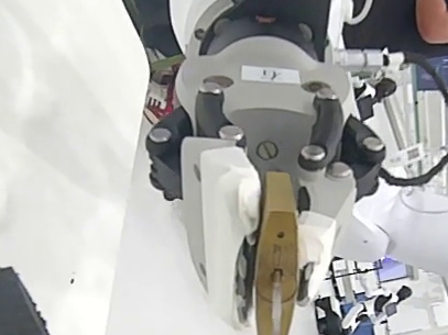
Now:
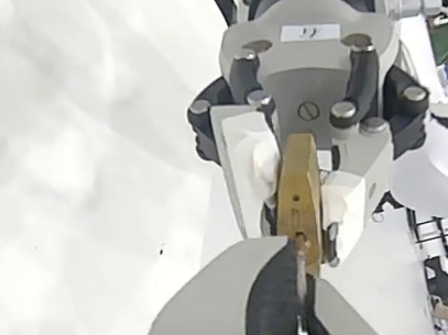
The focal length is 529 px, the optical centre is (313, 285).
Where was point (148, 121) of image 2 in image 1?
[64, 143]
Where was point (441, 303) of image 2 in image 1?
out of view
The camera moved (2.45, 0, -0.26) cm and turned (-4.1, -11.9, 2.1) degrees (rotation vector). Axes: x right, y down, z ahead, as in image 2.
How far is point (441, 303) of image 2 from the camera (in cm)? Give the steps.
Match in image 1: out of view, so can't triangulate
Depth ~ 585.7 cm
